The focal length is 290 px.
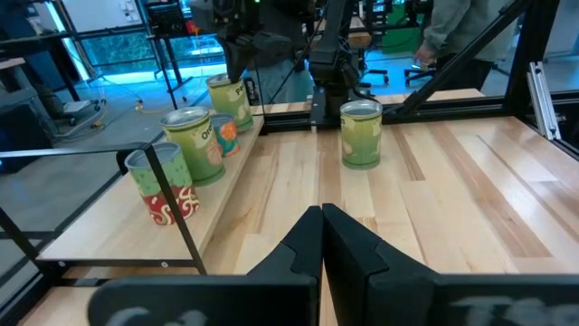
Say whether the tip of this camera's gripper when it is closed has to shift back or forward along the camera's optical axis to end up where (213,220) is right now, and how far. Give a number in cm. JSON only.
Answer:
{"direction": "forward", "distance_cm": 25.6}

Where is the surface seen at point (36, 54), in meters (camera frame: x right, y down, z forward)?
(-2.884, -1.251, 3.273)

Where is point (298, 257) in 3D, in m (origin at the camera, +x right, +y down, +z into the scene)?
(0.001, 0.020, 0.066)

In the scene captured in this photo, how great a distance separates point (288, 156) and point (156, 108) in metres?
3.359

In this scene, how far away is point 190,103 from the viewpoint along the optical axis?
11.166 feet

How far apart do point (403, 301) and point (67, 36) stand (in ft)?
14.929

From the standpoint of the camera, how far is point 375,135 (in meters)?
0.477

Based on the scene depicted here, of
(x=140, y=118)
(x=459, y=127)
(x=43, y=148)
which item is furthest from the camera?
(x=140, y=118)

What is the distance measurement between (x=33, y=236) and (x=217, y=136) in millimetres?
1952

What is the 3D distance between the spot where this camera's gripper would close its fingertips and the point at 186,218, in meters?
0.298

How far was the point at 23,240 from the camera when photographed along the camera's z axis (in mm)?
326

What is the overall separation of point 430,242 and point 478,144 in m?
0.279

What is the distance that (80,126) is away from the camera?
3.126 metres

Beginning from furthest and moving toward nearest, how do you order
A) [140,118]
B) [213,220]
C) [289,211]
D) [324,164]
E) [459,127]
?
[140,118] > [459,127] > [324,164] > [289,211] > [213,220]

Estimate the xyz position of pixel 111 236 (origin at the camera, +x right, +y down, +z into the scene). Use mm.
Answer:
(-221, 87, 356)

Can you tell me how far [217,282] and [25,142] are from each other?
135.33 inches

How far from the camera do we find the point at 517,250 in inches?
12.89

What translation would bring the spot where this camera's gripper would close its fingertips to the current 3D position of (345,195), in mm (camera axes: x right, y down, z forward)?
(71, 26, 339)

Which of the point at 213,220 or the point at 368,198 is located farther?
the point at 368,198

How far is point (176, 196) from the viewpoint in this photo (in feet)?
1.155

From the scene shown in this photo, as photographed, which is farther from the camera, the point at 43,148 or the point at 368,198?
the point at 43,148

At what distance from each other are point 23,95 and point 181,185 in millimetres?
3325

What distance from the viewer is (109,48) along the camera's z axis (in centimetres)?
364.9

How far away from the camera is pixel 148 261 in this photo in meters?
0.319

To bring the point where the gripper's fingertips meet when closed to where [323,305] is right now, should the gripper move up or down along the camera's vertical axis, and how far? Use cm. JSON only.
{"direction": "down", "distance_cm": 12.4}

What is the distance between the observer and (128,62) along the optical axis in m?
3.683

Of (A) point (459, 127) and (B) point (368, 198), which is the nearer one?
(B) point (368, 198)
